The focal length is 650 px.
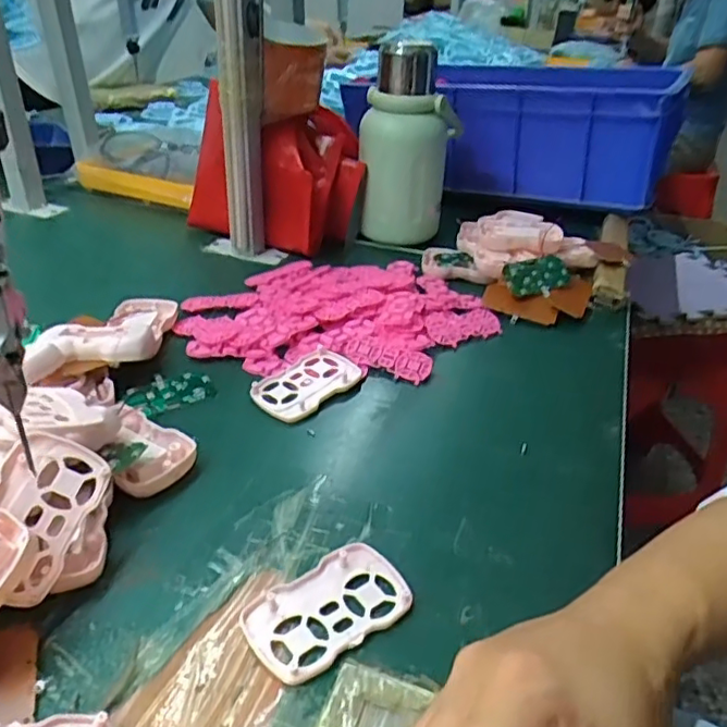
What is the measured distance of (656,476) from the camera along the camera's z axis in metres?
1.535

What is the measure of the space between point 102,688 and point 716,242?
1.971 metres

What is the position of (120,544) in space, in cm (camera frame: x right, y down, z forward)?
(-14.8, 11.0, 39.2)

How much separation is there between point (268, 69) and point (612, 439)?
0.478 metres

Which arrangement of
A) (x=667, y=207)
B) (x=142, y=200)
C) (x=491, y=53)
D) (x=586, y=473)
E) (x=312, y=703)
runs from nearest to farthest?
(x=312, y=703), (x=586, y=473), (x=142, y=200), (x=491, y=53), (x=667, y=207)

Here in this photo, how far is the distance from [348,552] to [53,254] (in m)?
0.590

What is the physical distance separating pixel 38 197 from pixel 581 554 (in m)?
0.783

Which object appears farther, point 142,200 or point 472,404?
point 142,200

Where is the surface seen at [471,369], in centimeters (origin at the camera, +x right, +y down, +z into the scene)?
(9.4, 0.5, 55.8)

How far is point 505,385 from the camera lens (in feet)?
1.763

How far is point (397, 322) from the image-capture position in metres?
0.591

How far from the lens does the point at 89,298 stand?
2.402 ft

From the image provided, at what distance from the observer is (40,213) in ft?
2.730

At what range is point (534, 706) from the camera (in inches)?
7.89

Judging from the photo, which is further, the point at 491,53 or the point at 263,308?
the point at 491,53

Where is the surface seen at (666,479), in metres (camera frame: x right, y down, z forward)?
(0.715, 0.273, 1.523)

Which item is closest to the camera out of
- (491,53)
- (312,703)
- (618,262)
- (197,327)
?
(312,703)

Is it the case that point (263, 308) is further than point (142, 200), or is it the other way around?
point (142, 200)

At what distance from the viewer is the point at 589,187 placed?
3.020 feet

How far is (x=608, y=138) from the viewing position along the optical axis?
0.797m

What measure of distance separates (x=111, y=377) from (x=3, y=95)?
479 millimetres

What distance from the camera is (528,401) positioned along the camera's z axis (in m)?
0.520

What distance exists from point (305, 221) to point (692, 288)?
84.6 cm
